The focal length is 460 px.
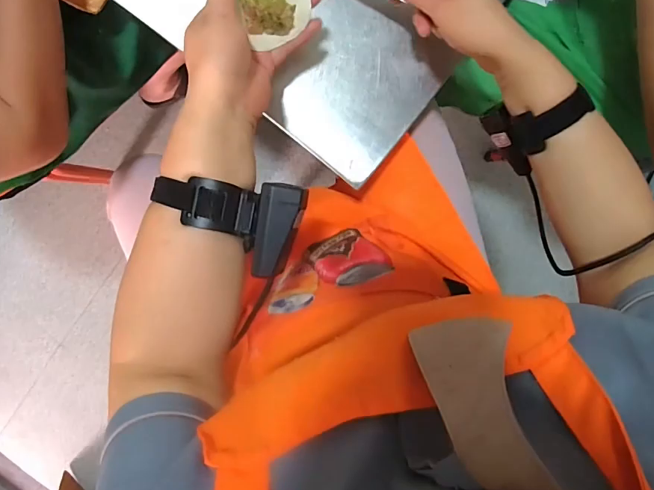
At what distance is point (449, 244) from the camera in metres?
0.535

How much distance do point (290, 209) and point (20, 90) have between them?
0.250 meters

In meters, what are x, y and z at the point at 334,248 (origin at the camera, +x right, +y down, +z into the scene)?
(0.009, 0.004, 0.543)

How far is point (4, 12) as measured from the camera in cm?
27.7

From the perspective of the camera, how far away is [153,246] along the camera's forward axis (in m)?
0.309

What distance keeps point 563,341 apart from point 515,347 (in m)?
0.030

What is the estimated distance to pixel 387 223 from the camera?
56.5cm

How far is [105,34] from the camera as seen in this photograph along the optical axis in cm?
44.3

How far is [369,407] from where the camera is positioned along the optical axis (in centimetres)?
24.7

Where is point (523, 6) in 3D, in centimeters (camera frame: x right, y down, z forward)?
(27.6, -30.4, 51.4)

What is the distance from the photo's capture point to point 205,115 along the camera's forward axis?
308 millimetres

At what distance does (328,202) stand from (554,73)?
0.366 metres

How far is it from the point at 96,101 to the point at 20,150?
181mm

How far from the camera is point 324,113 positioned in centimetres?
45.6

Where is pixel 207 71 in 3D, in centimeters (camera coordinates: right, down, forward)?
(-8.3, -12.3, 30.1)

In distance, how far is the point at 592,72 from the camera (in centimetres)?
47.8

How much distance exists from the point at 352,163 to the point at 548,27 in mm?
328

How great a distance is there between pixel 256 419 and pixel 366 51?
1.194 ft
